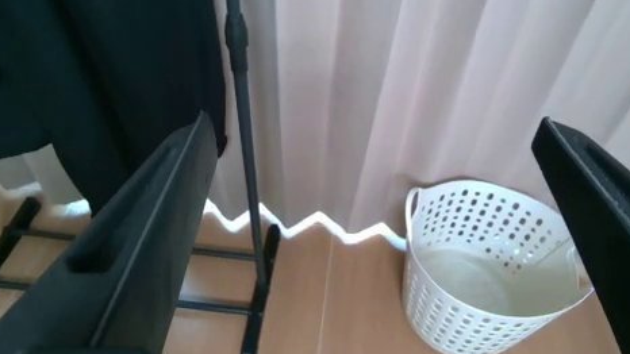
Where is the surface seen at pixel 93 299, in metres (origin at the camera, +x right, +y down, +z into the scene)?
(-0.042, 0.023, 0.087)

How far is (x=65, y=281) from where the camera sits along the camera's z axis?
9.1 centimetres

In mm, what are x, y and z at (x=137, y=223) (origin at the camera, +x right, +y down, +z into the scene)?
(-41, 11, 104)

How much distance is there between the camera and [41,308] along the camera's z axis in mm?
86

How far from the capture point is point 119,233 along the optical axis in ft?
0.34

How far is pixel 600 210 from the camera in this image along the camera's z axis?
10.8cm

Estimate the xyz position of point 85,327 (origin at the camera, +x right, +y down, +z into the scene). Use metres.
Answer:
(-0.041, 0.027, 0.081)

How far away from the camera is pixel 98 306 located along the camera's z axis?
0.09m

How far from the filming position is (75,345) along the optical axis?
3.11 inches

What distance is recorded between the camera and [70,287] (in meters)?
0.09

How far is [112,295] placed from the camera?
3.48 inches

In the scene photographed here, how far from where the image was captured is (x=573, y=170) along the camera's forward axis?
121 mm
